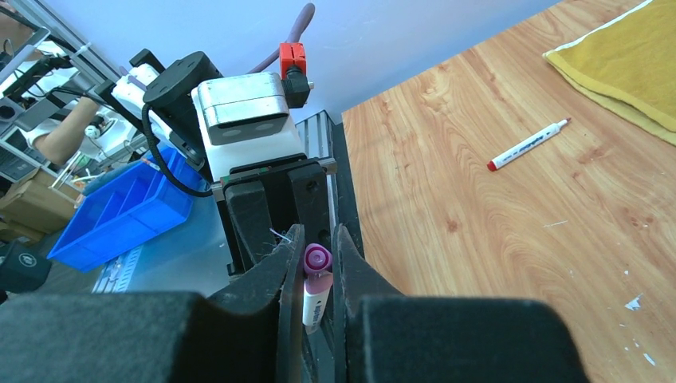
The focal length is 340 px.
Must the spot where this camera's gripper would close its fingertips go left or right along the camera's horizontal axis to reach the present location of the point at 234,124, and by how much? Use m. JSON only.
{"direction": "left", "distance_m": 0.044}

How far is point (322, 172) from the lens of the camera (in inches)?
8.10

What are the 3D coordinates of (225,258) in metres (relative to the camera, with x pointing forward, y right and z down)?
(0.573, -0.182, 0.116)

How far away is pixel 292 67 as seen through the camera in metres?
0.193

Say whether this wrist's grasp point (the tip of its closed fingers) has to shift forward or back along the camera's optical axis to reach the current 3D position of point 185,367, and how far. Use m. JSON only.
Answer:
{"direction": "back", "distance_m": 0.114}

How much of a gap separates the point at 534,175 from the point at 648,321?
175 mm

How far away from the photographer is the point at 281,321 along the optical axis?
75 mm

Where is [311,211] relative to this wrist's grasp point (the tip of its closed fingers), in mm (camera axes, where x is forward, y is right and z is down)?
(59, -8, -7)

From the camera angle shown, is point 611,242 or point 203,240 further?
point 203,240

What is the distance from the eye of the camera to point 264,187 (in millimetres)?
197

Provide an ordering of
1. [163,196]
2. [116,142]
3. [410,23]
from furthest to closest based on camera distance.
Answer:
[116,142] > [163,196] > [410,23]

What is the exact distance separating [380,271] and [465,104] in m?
0.292

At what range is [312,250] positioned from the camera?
0.127m

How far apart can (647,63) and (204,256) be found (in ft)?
2.259

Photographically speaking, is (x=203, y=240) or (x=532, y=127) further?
(x=203, y=240)

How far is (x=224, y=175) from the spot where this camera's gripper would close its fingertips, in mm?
92

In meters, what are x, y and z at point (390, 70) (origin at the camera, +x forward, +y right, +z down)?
(0.663, 0.107, -0.230)

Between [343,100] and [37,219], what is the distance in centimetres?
381.9

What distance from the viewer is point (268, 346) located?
0.198 feet

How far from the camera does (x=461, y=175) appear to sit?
44.6 cm

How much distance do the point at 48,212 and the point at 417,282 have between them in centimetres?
392.1

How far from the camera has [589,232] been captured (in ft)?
1.080

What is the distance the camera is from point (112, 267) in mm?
746

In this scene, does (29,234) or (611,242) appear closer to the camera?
(611,242)

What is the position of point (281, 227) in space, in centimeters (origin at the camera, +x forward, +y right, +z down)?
(22.1, -3.4, 2.4)

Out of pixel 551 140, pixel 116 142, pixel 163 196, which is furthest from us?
pixel 116 142

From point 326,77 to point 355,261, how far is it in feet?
2.023
